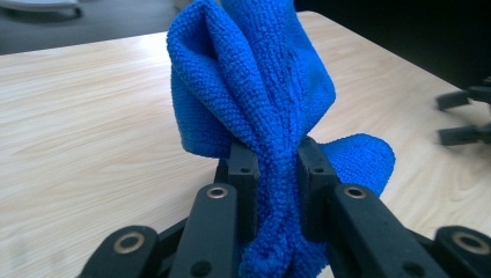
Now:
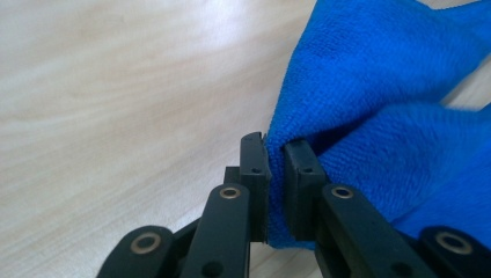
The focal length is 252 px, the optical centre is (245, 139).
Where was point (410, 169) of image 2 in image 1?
hidden
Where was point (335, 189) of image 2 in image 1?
on the gripper
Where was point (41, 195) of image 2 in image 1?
[134, 207]
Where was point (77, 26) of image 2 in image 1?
[146, 109]
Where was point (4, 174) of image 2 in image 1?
[111, 194]
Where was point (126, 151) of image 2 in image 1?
[182, 185]
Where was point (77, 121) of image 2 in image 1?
[151, 166]
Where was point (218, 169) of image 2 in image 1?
hidden
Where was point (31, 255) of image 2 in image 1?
hidden
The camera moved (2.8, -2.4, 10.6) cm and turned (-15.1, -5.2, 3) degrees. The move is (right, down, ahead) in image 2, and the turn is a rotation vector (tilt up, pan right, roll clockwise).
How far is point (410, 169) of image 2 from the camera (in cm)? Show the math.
Match in image 1: hidden, so can't triangulate
Depth ≈ 9.6 cm
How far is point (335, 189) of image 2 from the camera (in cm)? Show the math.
Match in image 1: it moves with the camera, so can't triangulate
Depth ≈ 7.1 cm
